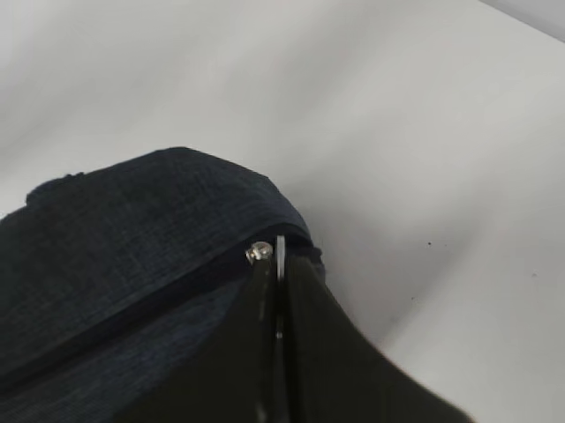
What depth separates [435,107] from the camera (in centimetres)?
33.9

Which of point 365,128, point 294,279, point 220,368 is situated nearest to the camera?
point 220,368

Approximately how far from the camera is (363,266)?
1.004ft

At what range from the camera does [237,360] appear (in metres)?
0.07

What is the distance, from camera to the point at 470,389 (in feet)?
0.87

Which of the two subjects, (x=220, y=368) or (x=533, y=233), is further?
(x=533, y=233)

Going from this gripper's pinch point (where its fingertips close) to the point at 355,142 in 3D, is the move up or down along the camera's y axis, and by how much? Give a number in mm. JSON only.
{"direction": "up", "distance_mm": 68}

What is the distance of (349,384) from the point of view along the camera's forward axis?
6.5 centimetres

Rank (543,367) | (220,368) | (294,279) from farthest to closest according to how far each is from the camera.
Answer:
(543,367)
(294,279)
(220,368)

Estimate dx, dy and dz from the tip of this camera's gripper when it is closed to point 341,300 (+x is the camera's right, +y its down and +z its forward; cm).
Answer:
(4.0, 4.7, 18.0)

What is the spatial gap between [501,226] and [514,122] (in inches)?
3.25

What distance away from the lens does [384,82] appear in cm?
35.8

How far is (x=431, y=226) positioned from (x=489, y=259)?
0.137ft

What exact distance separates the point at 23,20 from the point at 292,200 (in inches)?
15.36

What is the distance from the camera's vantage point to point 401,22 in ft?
1.23

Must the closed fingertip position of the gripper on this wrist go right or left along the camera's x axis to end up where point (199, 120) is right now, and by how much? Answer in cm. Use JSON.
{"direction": "left", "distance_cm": 7.4}

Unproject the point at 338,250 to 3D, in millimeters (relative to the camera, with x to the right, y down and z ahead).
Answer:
(39, 40, 314)

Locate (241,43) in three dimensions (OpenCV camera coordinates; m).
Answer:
(-0.040, -0.143, 0.407)

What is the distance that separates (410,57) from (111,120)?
27.4cm

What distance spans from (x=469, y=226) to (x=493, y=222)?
16mm

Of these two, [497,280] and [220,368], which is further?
[497,280]

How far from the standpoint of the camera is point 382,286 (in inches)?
11.73

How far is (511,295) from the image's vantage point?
0.28 metres

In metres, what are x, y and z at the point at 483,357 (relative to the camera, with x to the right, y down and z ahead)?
(0.123, 0.100, 0.270)

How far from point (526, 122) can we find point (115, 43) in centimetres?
38.4

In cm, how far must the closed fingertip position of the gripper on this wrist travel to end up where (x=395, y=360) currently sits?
19.2

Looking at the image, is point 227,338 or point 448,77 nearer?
point 227,338
